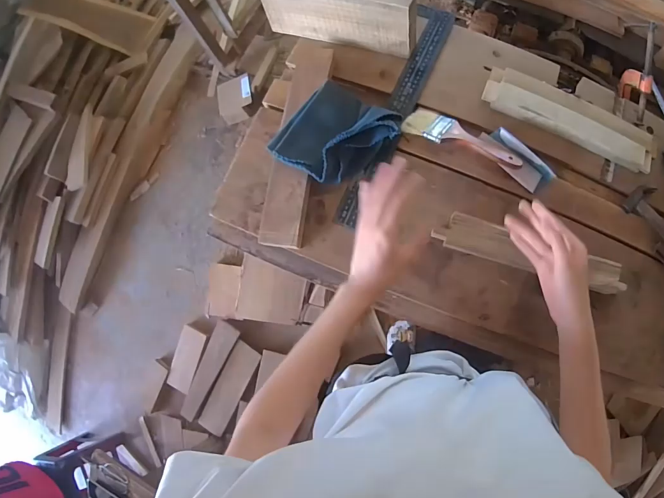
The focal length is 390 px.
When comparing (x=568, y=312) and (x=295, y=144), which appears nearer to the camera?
(x=568, y=312)

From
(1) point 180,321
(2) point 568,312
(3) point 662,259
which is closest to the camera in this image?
(2) point 568,312

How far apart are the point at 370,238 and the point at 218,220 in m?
0.272

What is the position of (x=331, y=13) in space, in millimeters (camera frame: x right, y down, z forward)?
(-12, -381, 556)

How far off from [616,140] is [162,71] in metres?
1.924

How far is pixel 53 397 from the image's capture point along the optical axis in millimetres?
1604

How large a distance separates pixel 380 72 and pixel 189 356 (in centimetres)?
131.7

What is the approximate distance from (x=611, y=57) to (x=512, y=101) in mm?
516

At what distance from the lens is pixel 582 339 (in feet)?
1.187

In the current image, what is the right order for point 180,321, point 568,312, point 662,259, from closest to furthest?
point 568,312 < point 662,259 < point 180,321

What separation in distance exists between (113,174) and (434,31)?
1.592 meters

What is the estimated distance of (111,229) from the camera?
5.360 feet

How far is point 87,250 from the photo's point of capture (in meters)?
1.614

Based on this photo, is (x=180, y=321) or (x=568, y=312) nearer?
(x=568, y=312)

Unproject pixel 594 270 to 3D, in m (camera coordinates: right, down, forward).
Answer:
(0.372, 0.034, 0.470)

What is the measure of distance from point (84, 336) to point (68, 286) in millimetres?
253

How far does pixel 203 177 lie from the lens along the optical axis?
1663 mm

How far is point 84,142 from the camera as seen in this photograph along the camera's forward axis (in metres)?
1.565

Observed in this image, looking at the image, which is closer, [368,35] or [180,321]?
[368,35]

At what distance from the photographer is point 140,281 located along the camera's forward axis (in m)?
1.623

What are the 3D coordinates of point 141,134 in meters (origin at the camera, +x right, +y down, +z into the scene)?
(-0.926, -0.527, 1.659)

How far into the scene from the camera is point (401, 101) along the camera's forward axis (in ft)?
1.953

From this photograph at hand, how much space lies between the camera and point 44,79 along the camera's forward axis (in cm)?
155.9
